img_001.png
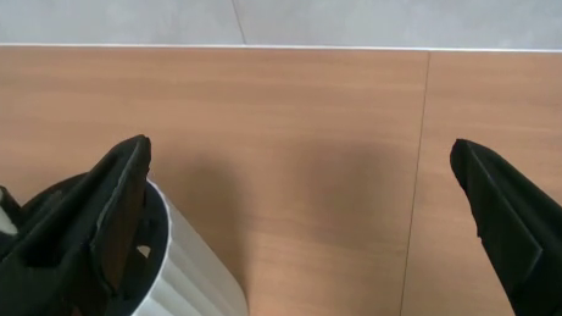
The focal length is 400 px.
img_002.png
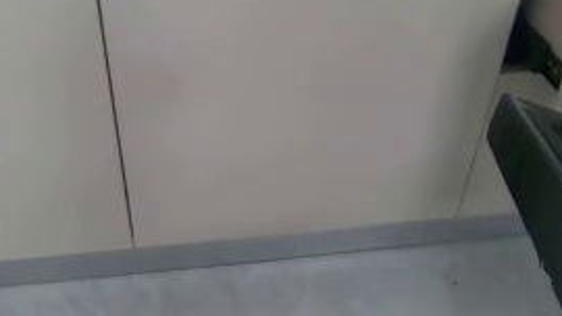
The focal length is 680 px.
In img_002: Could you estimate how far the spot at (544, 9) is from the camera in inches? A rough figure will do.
28 in.
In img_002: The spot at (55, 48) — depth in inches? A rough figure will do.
25 in.
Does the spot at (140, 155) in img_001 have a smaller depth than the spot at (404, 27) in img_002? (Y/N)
Y.
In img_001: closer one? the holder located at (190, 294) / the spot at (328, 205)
The holder located at (190, 294).
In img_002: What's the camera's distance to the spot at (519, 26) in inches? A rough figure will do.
29 in.
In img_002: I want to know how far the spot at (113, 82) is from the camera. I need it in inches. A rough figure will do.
27 in.
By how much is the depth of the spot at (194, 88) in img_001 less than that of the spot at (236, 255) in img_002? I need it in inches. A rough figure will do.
10 in.
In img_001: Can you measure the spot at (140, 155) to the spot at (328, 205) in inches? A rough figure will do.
16 in.
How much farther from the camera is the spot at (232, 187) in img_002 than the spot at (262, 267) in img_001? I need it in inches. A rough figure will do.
14 in.
